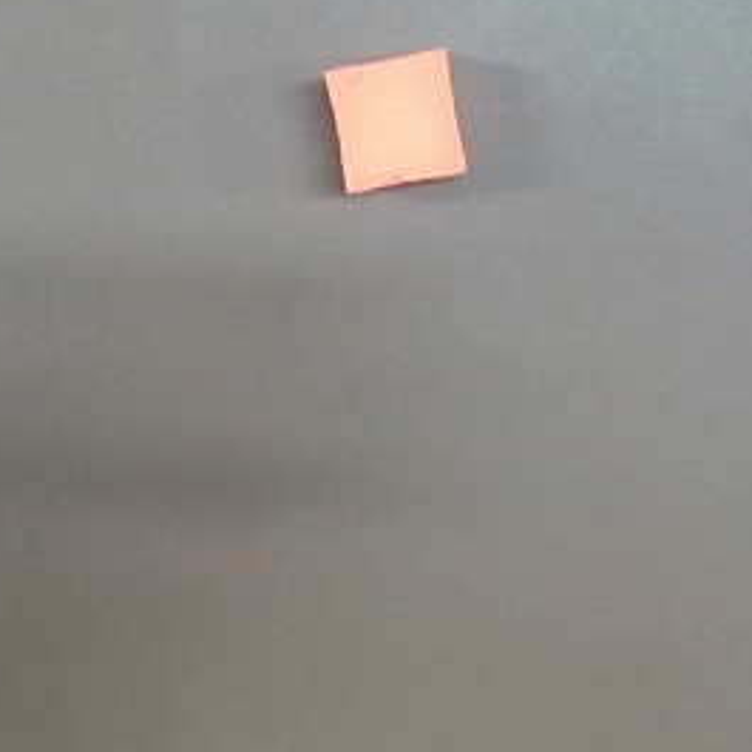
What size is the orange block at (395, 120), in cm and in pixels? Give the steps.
True size ≈ 6.1 cm
Endpoints: (384, 60), (408, 186)
Size in pixels = √((408 − 384)² + (186 − 60)²) = 128 px
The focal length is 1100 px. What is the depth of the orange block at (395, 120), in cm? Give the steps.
Depth = focal length × true size / size in pixels = 1100 × 6.1 / 128 = 52.4 cm
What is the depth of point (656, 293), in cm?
61.6
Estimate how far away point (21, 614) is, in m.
0.70
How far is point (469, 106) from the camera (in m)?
0.59
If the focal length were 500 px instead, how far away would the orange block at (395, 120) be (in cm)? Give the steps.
Depth = focal length × true size / size in pixels = 500 × 6.1 / 128 = 23.8 cm
